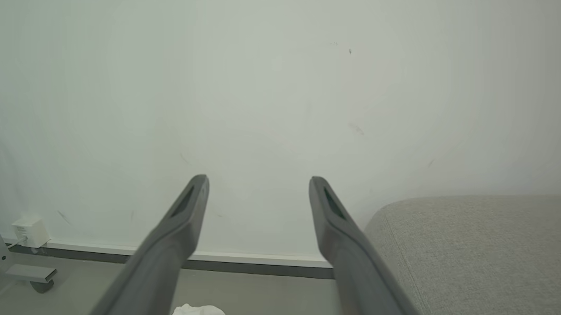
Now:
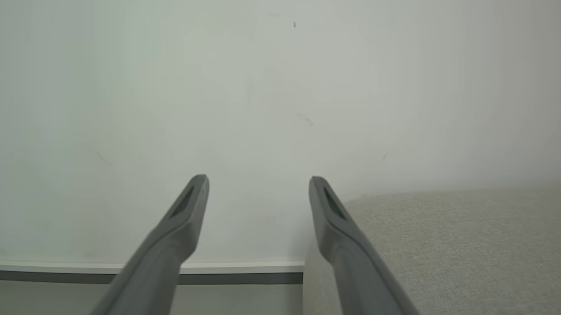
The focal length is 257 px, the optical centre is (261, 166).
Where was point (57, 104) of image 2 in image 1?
[153, 116]
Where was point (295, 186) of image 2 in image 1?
[345, 189]
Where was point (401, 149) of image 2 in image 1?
[446, 158]
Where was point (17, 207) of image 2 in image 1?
[110, 199]
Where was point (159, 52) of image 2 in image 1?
[237, 75]
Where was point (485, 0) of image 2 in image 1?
[525, 26]
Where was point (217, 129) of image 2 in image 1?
[279, 138]
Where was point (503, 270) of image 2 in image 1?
[529, 256]
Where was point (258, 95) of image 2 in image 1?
[316, 110]
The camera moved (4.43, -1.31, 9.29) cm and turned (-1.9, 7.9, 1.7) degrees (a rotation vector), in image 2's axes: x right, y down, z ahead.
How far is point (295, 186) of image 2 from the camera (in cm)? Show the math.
Match in image 1: (345, 189)
Lens distortion: small
Without the rotation = (345, 189) rotated by (1.9, -7.9, -1.7) degrees = (308, 178)
Shift in x = 308 - 295 = 13 px
Pixels from centre = 308 - 261 = 47 px
Depth = (focal length · move right - pixels from centre · move ahead) / shift = (257 · 4.43 - 47 · 9.29) / 13 = (1138.51 - 436.63) / 13 = 701.88 / 13 = 54.0 cm
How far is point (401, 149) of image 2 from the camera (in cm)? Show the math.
Match in image 1: (446, 158)
Lens distortion: small
Without the rotation = (446, 158) rotated by (1.9, -7.9, -1.7) degrees = (397, 146)
Shift in x = 397 - 401 = -4 px, too small to triangulate
Depth ≈ 50.3 cm
